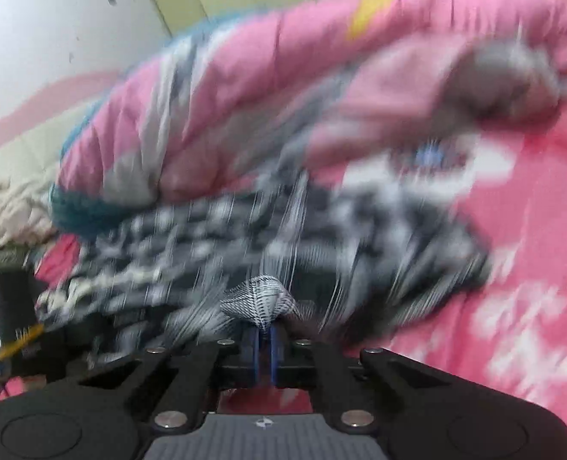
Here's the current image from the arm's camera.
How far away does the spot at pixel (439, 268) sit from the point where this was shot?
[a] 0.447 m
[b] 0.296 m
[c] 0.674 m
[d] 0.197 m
[d] 0.197 m
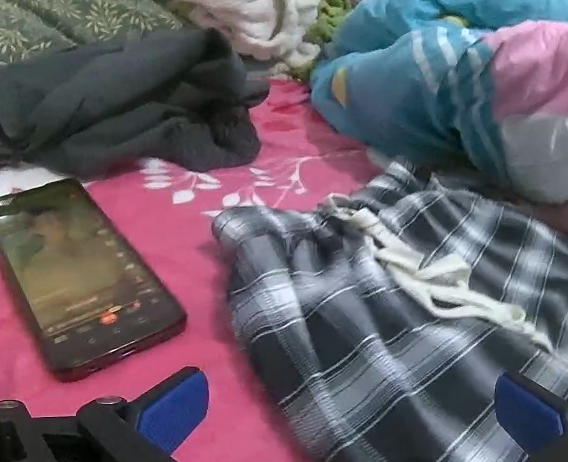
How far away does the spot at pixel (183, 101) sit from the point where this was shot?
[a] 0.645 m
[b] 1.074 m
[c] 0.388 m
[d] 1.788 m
[c] 0.388 m
